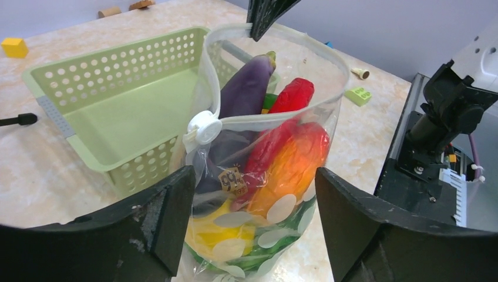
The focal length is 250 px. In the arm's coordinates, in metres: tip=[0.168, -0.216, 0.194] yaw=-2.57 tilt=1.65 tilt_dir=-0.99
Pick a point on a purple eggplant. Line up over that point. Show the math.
Purple eggplant: at (244, 89)
Spot straight below the gripper: (252, 174)
Offset right in the picture ≈ -0.007 m
Offset up in the picture ≈ 0.079 m
Picture right, in the arm's axes = (cos(yaw), sin(yaw)) = (cos(-2.57), sin(-2.57)) = (-0.841, -0.541)
Picture up, in the arm's axes = (-sin(yaw), cos(yaw)) = (0.541, -0.841)
Move = offset right · picture right + offset up · picture up = -0.007 · (-0.841, -0.541) + 0.079 · (0.541, -0.841) = (0.049, -0.063) m
New position = tip + move = (0.168, -0.216) + (0.049, -0.063) = (0.217, -0.279) m
Distance to move = √(0.049² + (-0.063)²) = 0.080 m
Already lined up (within 0.02 m)? 0.080 ≥ 0.02, so no
